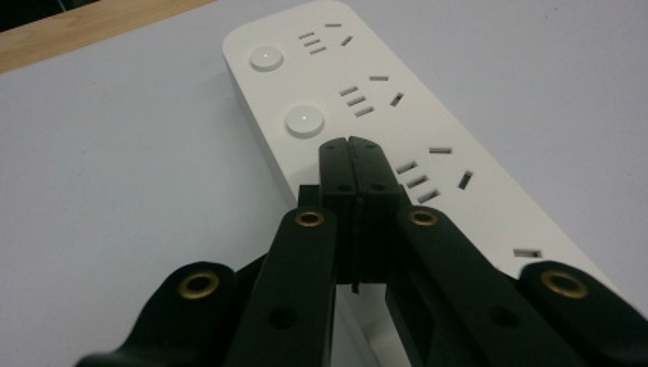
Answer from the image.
Q1. what depth is the strip at 459,190 at
Tell me briefly.
A1. Roughly 10.8 cm.

Q2. How broad is the round button at 303,120? Tell me briefly.
A2. Around 1.4 cm, I'd say.

Q3. How far is the round button at 303,120 located from the strip at 459,190? Tell me briefly.
A3. It's about 6.2 cm.

